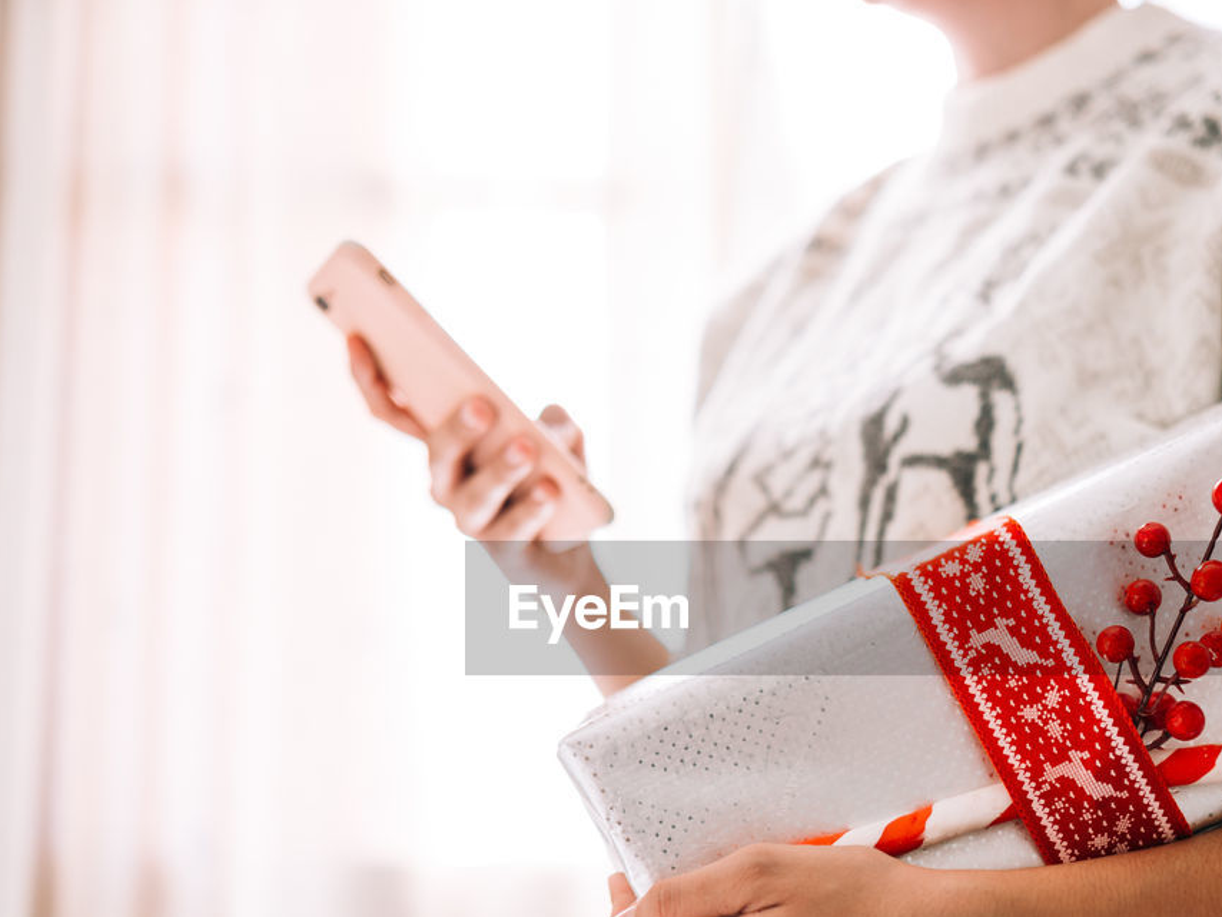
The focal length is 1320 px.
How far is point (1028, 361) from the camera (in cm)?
50.5
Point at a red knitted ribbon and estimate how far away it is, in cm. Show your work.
Pixel: (1039, 697)
Endpoints: (947, 551), (1131, 847)
Span in pixels = √((1131 − 947)² + (847 − 551)²) = 349 px
Actual span ≈ 10.0 cm
Distance = focal length × actual span ÷ span in pixels = 1320 × 10.0 ÷ 349 = 37.8 cm
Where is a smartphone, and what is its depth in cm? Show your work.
Pixel: (447, 379)
Endpoints: (322, 265), (601, 525)
Span in pixels = √((601 − 322)² + (525 − 265)²) = 381 px
Actual span ≈ 16.0 cm
Distance = focal length × actual span ÷ span in pixels = 1320 × 16.0 ÷ 381 = 55.4 cm
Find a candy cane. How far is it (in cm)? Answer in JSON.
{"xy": [1172, 766], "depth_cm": 38.1}
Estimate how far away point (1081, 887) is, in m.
0.381
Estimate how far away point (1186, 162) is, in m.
0.514
